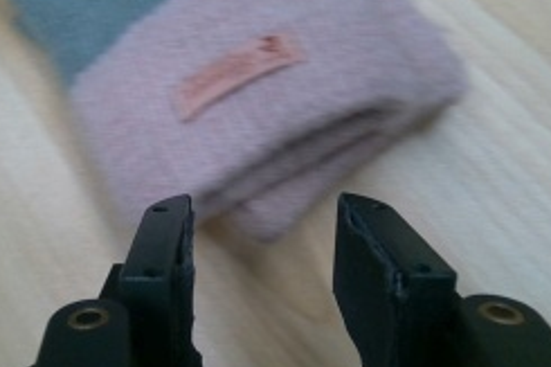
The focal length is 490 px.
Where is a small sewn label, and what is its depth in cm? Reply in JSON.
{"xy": [268, 52], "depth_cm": 11.9}
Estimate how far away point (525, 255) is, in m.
0.138
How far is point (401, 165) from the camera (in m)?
0.146
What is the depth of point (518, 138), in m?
0.144
